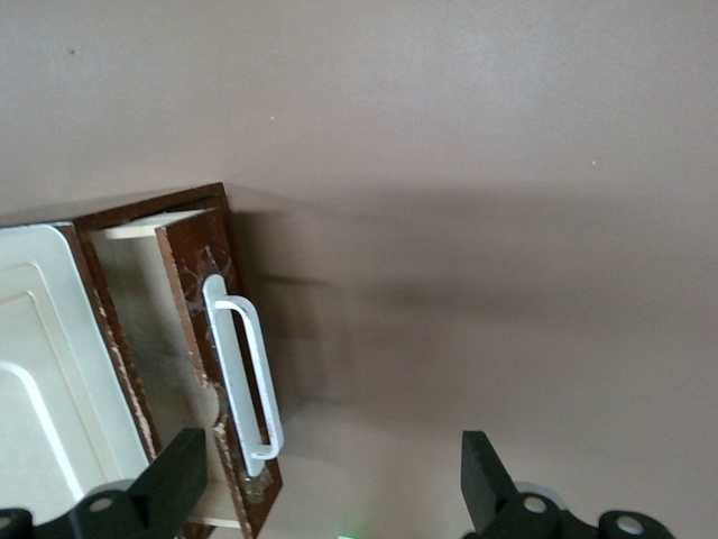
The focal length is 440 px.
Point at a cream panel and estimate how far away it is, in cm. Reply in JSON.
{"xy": [39, 359], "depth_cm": 31.4}
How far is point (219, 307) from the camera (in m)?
0.378
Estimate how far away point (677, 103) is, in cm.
37.0
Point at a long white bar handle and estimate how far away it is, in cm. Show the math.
Position in the image: (241, 372)
Opposite edges: (222, 277), (269, 459)
Size in pixels = √((269 - 222)² + (459 - 277)²) = 188 px
Actual size ≈ 18.2 cm
Depth = focal length · actual size / size in pixels = 440 · 18.2 / 188 = 42.6 cm
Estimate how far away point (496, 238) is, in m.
0.451
